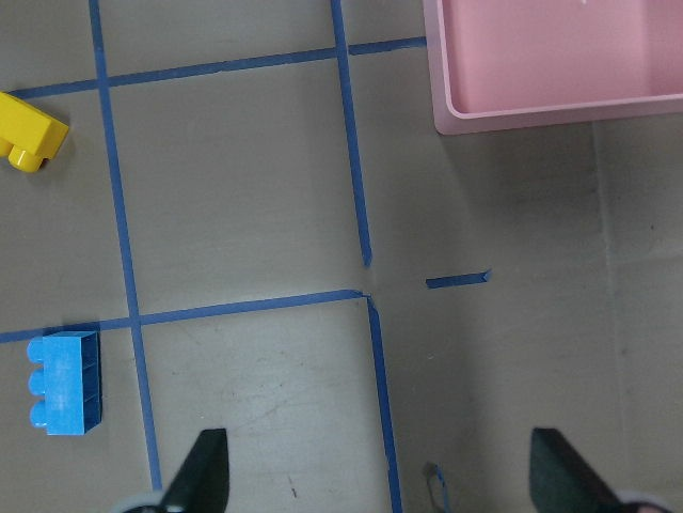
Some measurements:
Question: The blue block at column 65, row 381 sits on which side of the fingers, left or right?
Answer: left

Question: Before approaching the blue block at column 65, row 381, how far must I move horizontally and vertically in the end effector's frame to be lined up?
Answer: left: 0.281 metres, then down: 0.094 metres

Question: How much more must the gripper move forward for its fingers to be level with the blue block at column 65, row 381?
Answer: ~0.301 metres

